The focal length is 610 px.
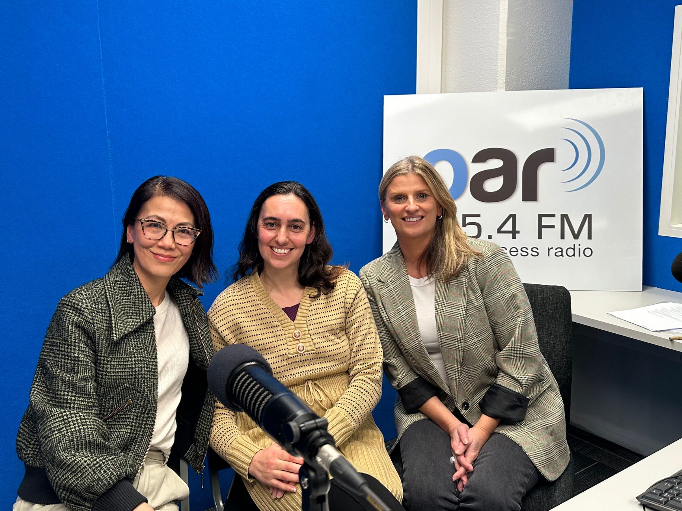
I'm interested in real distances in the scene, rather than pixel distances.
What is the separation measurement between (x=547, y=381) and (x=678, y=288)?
131 cm

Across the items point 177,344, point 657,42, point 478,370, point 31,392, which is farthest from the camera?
point 657,42

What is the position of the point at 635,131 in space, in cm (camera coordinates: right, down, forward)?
(143, -60, 300)

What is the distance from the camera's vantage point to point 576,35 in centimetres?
329

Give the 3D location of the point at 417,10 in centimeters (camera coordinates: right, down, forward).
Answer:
(39, -124, 311)

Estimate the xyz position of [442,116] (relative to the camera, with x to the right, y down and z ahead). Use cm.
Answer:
(50, -69, 304)

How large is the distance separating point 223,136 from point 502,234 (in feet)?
4.75

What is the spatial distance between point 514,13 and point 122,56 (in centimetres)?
189

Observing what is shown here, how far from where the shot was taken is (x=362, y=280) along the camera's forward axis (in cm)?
218

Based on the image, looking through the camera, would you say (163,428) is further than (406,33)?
No

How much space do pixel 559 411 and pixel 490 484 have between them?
0.40 m

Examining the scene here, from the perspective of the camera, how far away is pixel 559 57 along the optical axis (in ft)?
10.8

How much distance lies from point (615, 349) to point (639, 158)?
1002mm

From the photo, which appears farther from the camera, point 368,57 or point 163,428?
point 368,57

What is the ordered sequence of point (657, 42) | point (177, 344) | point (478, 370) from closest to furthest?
point (177, 344), point (478, 370), point (657, 42)

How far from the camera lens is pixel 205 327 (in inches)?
71.1

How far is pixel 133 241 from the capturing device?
1.71 m

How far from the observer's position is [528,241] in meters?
3.06

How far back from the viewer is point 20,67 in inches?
83.2

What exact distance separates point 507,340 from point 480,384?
0.61ft

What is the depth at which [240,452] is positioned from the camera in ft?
5.66

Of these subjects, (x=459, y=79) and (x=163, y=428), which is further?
(x=459, y=79)

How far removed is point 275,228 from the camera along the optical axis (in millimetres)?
1921
